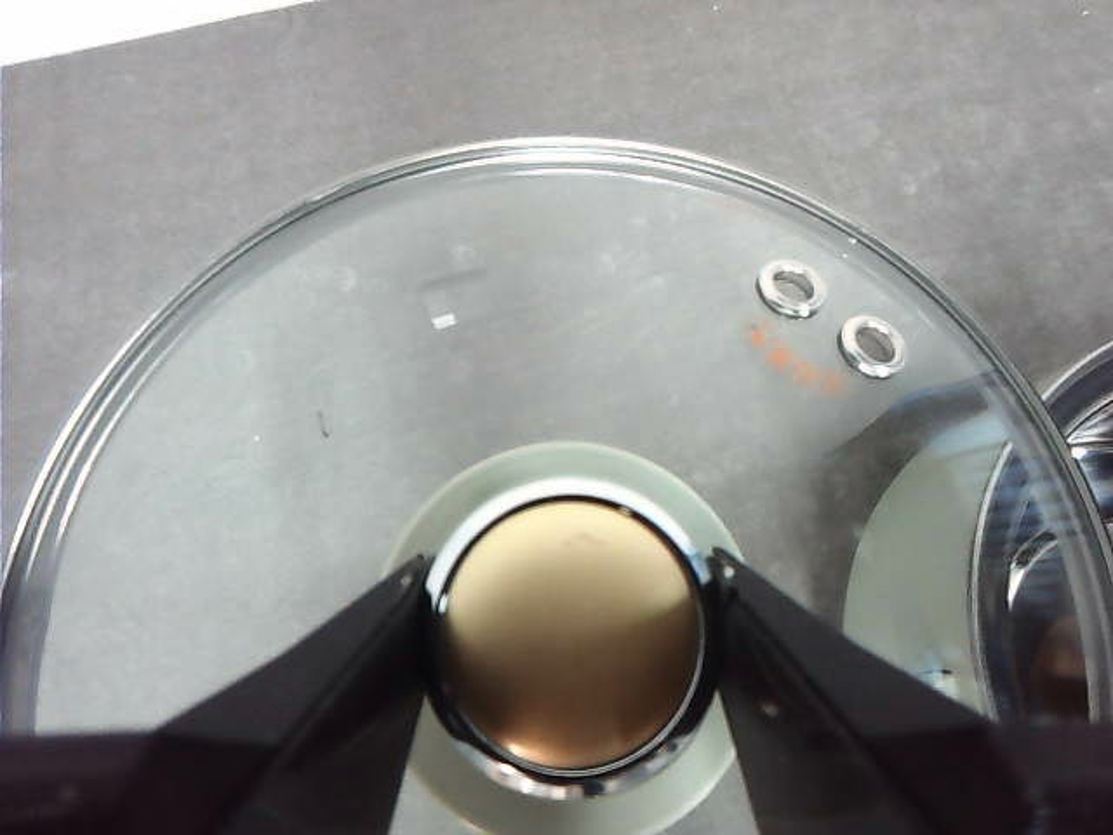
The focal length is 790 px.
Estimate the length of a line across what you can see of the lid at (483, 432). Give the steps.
True size ≈ 22.0 cm
Edge pixels: (62, 438), (1053, 424)
Apparent size = sqrt((1053 - 62)^2 + (438 - 424)^2) = 991 px
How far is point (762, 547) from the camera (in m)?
0.396
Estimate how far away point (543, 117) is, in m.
0.484
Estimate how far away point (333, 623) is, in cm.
9.4
